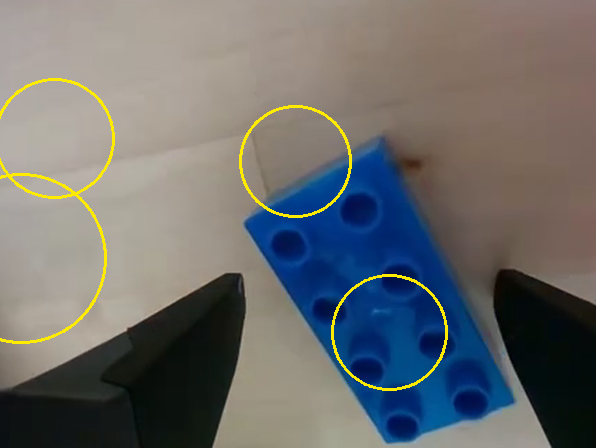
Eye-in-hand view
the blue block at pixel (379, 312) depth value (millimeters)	97
